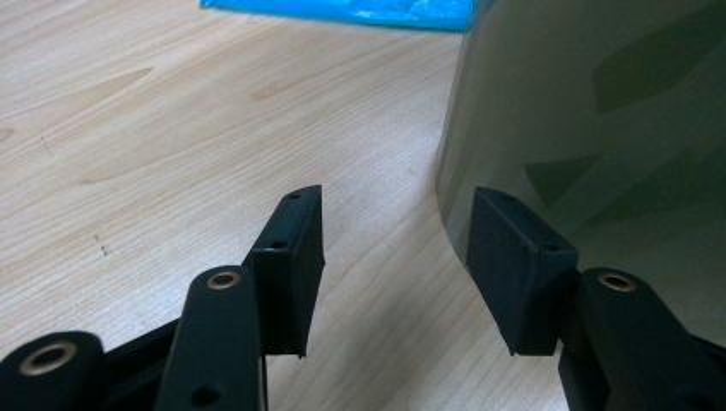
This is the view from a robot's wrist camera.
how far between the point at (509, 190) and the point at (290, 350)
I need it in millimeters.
I'd say 74 mm.
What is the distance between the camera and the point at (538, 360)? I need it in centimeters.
That's 14.5 cm.
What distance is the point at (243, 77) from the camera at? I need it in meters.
Depth: 0.205 m.
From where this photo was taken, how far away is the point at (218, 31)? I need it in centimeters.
About 22.2 cm from the camera.
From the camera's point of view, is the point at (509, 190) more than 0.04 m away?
yes
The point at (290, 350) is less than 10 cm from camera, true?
yes
